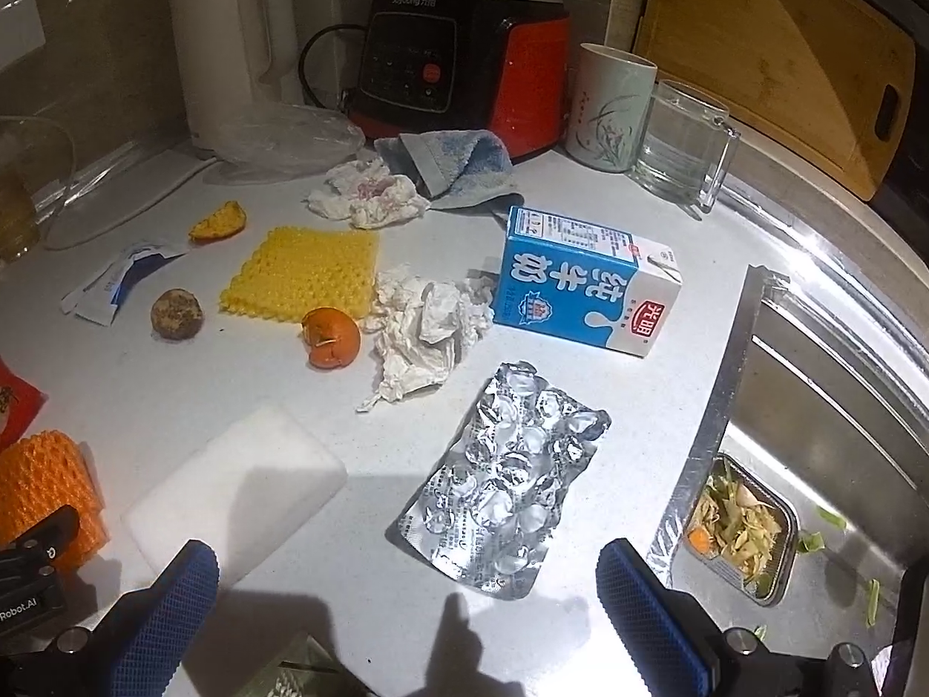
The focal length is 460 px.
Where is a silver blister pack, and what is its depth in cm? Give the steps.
Pixel: (504, 476)
Edge pixels: (450, 446), (561, 515)
Size in pixels = √((561 − 450)² + (515 − 446)²) = 131 px
Physical size ≈ 6.1 cm
Depth = focal length × physical size / size in pixels = 460 × 6.1 / 131 = 21.4 cm
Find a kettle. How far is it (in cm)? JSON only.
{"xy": [230, 46], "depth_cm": 33.0}
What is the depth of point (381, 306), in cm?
27.8
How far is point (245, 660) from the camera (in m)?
0.173
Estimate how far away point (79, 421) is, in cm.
24.3
